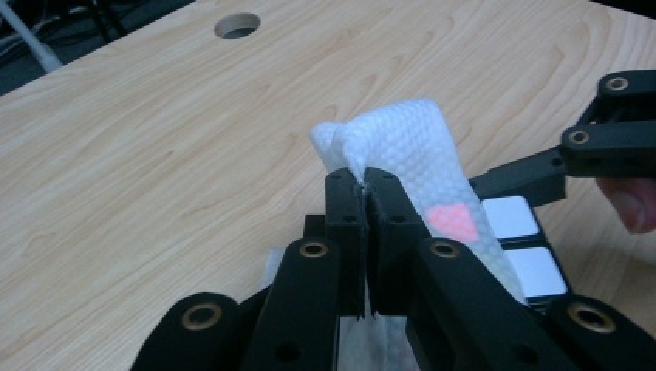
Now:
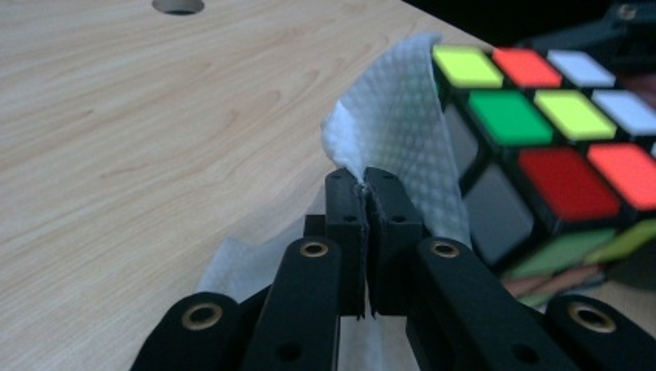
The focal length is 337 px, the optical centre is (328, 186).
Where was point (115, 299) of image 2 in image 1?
hidden
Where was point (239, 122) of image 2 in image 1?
[298, 146]
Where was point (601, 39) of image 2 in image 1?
moved
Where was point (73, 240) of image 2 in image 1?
[165, 278]
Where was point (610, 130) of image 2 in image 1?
out of view
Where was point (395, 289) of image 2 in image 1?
on the gripper
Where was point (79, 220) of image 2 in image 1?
[169, 259]
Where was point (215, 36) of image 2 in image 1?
[272, 54]
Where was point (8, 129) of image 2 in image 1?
[113, 178]
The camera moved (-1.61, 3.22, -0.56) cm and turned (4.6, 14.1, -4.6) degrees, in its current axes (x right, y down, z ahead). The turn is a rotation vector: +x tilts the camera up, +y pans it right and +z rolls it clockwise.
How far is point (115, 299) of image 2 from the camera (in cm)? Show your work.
In image 1: hidden, so can't triangulate
Estimated depth ≈ 15.5 cm
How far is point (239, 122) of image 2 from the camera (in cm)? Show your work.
In image 1: (298, 146)
Lens distortion: small
With the camera's turn undone = (298, 146) rotated by (-4.6, -14.1, 4.6) degrees = (214, 166)
Disparity in y = 166 - 122 = 44 px
Pixels from centre = 166 - 186 = -20 px
Depth = (focal length * move down - pixels from centre * move ahead) / disparity = (337 * 3.22 - (-20) * (-0.56)) / 44 = (1085.14 - 11.2) / 44 = 1073.94 / 44 = 24.4 cm
